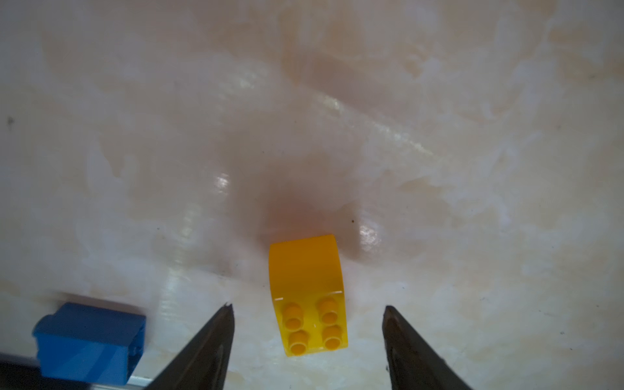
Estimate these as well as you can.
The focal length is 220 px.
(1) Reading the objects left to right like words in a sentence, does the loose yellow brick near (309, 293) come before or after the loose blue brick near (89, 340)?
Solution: after
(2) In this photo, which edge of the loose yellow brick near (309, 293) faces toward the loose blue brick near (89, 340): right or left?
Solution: left
